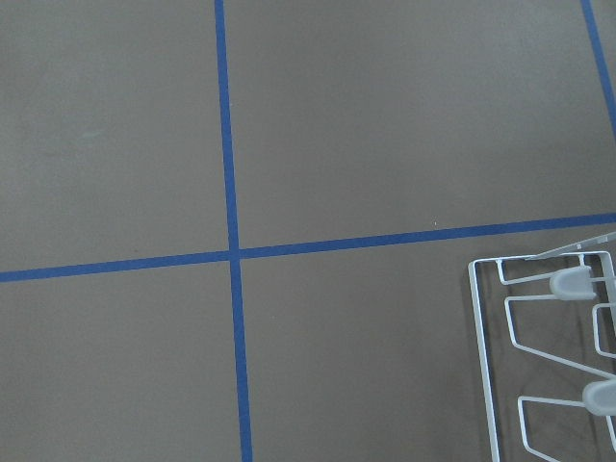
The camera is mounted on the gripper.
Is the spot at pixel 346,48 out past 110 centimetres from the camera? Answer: no
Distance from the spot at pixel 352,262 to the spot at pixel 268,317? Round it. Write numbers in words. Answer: ten centimetres
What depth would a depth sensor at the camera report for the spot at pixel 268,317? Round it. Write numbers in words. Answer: forty-three centimetres
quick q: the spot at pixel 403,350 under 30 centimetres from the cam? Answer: no
